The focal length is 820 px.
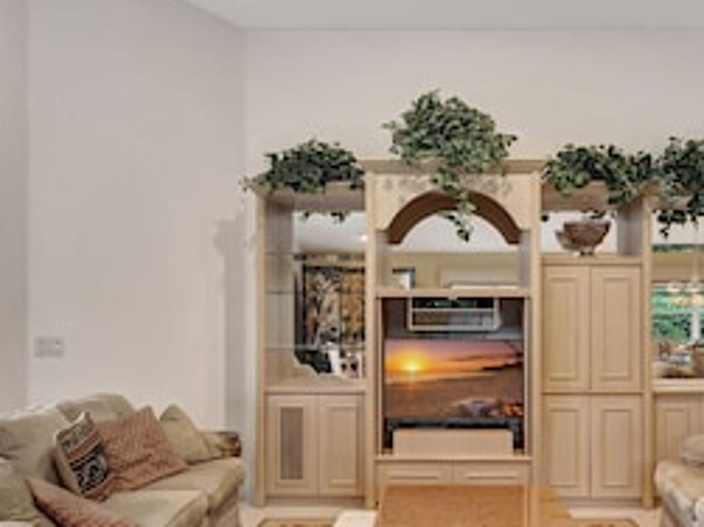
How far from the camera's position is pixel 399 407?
514 cm

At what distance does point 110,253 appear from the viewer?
5356 millimetres

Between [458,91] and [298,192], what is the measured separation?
1.36m

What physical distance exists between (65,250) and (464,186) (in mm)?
2421

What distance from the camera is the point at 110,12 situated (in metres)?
5.49

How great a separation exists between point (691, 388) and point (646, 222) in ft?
3.66

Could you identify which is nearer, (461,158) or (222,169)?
(461,158)

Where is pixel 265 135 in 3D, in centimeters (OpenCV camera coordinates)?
(-57, -87, 595)

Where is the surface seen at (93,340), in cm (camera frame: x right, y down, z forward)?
(-153, 48, 523)

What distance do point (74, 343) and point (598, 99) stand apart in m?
3.79

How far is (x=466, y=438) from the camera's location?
5039mm

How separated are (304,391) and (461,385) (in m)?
1.02

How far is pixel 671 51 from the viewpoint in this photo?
18.5 ft

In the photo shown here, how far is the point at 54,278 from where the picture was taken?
5.16 metres

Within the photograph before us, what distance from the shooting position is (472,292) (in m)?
5.09

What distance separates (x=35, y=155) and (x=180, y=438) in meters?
1.92

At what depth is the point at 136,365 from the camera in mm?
5371

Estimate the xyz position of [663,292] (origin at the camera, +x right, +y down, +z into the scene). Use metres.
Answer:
(2.11, 0.20, 5.33)

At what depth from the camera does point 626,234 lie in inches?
211
